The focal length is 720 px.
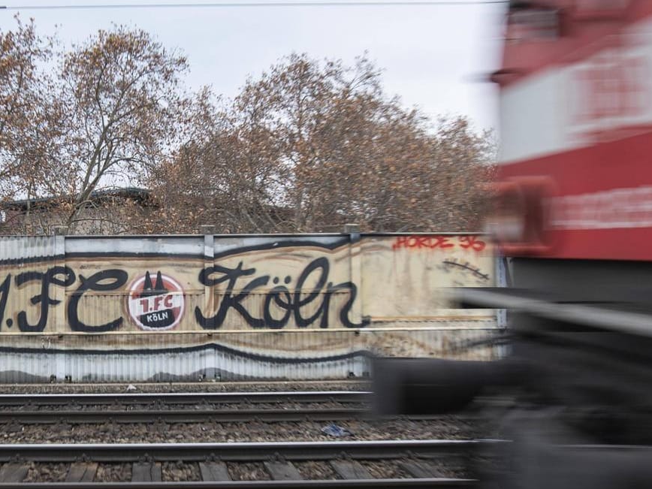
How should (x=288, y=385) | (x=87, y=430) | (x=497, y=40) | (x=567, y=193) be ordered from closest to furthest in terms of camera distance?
(x=567, y=193)
(x=497, y=40)
(x=87, y=430)
(x=288, y=385)

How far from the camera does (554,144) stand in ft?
11.6

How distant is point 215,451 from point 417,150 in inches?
657

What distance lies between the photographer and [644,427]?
8.65ft

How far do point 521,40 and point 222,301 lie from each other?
9.75 m

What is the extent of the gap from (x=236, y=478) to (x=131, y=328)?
6817 millimetres

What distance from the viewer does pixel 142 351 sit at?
12.6 m

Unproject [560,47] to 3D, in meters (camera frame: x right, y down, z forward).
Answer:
(1.07, -0.91, 3.44)

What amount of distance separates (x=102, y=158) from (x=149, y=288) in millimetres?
10732

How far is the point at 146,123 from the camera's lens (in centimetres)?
2240

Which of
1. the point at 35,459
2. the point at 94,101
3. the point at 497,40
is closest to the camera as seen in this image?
the point at 497,40

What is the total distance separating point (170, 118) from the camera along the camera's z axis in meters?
22.8

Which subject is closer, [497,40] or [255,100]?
[497,40]

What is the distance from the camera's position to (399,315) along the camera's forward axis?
1339cm

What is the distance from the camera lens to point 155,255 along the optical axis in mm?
12742

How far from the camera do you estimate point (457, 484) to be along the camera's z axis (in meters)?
5.95

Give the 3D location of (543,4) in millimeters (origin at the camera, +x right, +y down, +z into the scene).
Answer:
(1015, -1131, 3522)

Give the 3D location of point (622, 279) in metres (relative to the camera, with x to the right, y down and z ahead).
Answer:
(1.21, 0.14, 3.07)

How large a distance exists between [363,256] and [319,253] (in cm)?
81

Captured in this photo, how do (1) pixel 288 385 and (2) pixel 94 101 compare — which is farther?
(2) pixel 94 101

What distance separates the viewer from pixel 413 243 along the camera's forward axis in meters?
13.6

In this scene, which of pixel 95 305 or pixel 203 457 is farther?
pixel 95 305

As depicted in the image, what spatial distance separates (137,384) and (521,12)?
10038 millimetres
